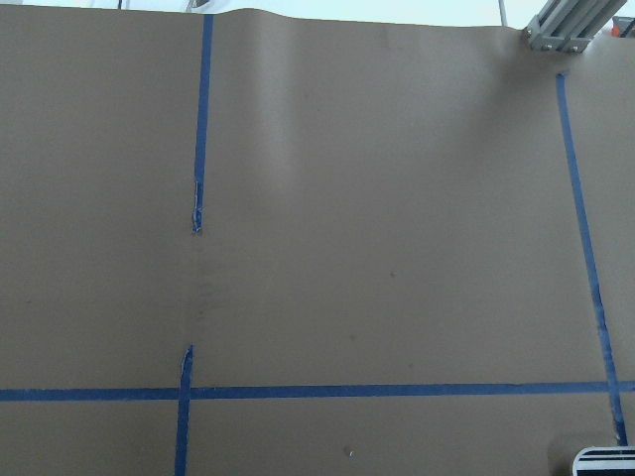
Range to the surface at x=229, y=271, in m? Around 0.440 m
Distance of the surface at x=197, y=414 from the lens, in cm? Around 40.4 cm
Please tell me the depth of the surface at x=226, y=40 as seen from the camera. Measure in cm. Around 50.7 cm
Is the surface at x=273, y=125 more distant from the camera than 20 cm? Yes
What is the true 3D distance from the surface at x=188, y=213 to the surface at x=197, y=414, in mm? Around 186 mm
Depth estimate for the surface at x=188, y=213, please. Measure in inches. Around 17.8 in
